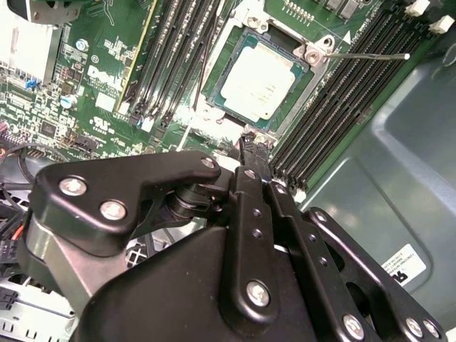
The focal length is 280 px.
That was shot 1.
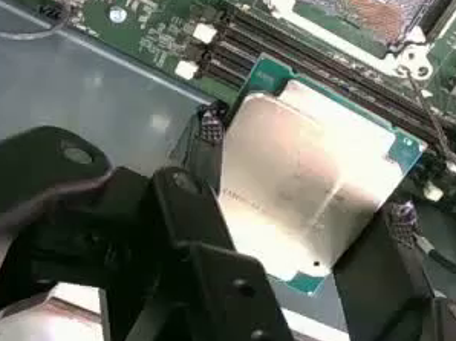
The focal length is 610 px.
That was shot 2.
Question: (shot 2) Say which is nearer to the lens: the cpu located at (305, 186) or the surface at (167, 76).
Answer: The cpu located at (305, 186) is in front.

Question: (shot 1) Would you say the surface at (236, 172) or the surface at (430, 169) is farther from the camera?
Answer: That's the surface at (430, 169).

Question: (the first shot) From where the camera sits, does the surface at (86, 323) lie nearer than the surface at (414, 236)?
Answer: yes

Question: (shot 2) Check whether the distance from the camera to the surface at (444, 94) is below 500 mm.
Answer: yes

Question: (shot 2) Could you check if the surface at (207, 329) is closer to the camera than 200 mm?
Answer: yes

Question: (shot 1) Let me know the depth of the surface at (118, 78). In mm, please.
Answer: I'd say 208 mm.

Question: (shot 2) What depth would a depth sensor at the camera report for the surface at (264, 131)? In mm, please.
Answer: 148 mm from the camera.

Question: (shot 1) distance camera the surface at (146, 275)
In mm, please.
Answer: 62 mm.

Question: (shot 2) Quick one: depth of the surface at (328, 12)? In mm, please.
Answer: Depth: 292 mm.

